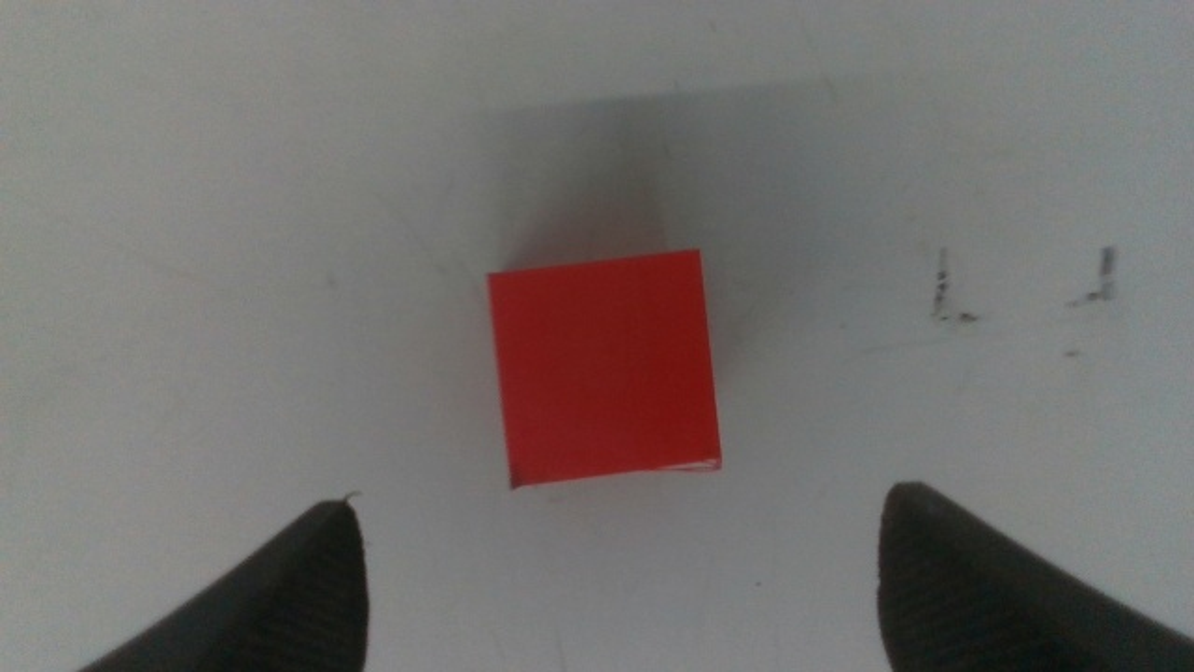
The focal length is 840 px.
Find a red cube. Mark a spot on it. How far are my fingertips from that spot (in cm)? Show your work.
Where the fingertips would meet: at (632, 543), depth ≈ 11.9 cm
Red cube: at (601, 366), depth ≈ 18.7 cm
Ahead = object depth - fingertip depth = 18.7 - 11.9 = 6.8 cm
Right of the fingertips ≈ -0.5 cm
Down from the fingertips ≈ -2.3 cm
Straight-line distance = √(ahead² + right² + down²) = √(6.8² + (-0.5)² + (-2.3)²) = 7.2 cm
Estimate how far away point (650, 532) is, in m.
0.24
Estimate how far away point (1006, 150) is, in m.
0.24
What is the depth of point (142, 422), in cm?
23.5
